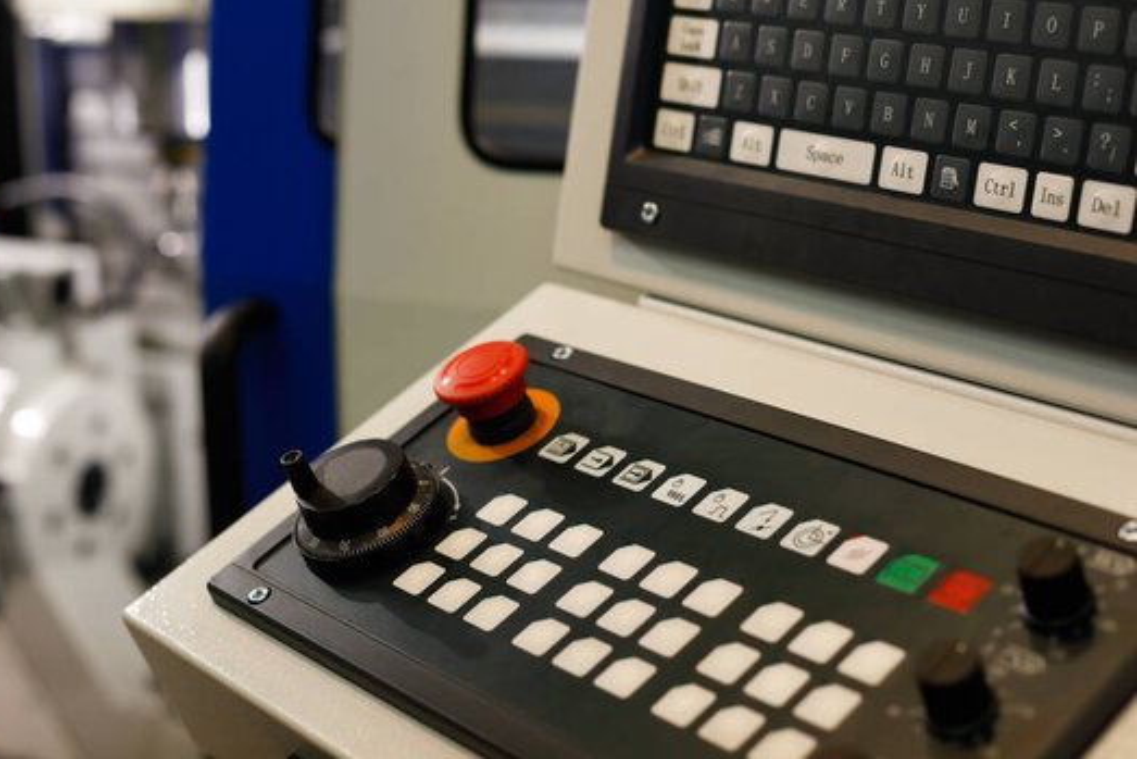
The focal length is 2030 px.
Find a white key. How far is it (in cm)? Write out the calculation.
Pixel: (825, 157)
Endpoints: (779, 148), (872, 166)
Apparent span = √((872 - 779)² + (166 - 148)²) = 95 px
Actual span ≈ 4.0 cm
Depth = focal length · actual span / apparent span = 2030 · 4.0 / 95 = 85.5 cm
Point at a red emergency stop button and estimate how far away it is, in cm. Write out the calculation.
Pixel: (488, 390)
Endpoints: (468, 349), (514, 438)
Apparent span = √((514 - 468)² + (438 - 349)²) = 100 px
Actual span ≈ 4.2 cm
Depth = focal length · actual span / apparent span = 2030 · 4.2 / 100 = 85.3 cm
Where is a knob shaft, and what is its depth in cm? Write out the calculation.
Pixel: (1055, 588)
Endpoints: (1040, 538), (1070, 633)
Apparent span = √((1070 - 1040)² + (633 - 538)²) = 100 px
Actual span ≈ 3.5 cm
Depth = focal length · actual span / apparent span = 2030 · 3.5 / 100 = 71.0 cm
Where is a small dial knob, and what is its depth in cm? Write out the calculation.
Pixel: (361, 505)
Endpoints: (301, 512), (444, 496)
Apparent span = √((444 - 301)² + (512 - 496)²) = 144 px
Actual span ≈ 5.7 cm
Depth = focal length · actual span / apparent span = 2030 · 5.7 / 144 = 80.4 cm
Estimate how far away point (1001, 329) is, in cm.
81.9
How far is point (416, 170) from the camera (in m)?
1.149
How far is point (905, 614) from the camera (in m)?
0.721
